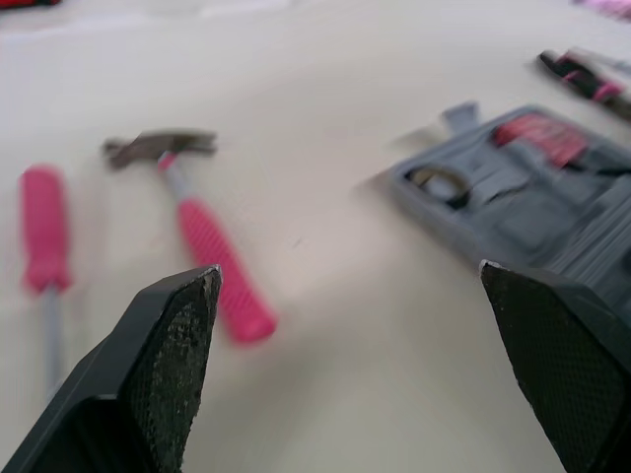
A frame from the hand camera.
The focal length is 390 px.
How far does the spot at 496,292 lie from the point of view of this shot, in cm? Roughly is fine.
10 centimetres
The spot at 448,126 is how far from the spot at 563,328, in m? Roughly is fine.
0.26 metres
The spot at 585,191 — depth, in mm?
272 millimetres
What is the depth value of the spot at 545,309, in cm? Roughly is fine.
8 centimetres
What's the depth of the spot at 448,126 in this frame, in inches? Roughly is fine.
12 inches
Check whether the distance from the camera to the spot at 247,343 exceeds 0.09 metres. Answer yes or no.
yes
